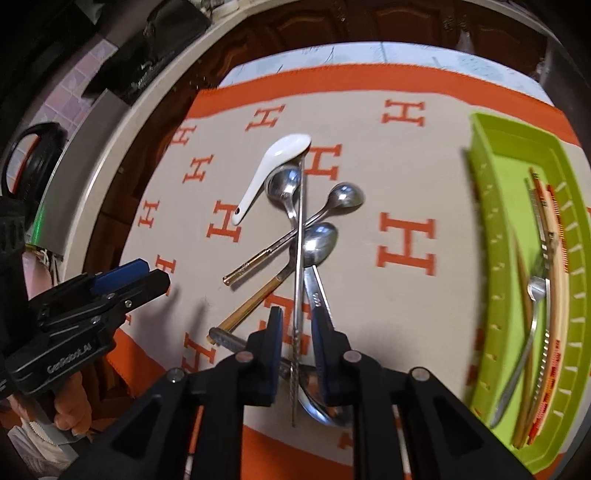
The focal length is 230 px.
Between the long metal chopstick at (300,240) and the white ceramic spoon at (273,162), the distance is 0.09m.
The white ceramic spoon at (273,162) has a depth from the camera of 0.21m.
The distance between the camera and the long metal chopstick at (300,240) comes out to 0.18m.
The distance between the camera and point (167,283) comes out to 0.15m.
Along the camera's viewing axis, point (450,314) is 0.13m out.
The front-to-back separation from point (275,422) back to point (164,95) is 0.20m.
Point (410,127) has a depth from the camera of 0.18m.
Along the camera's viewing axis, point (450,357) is 0.12m out.
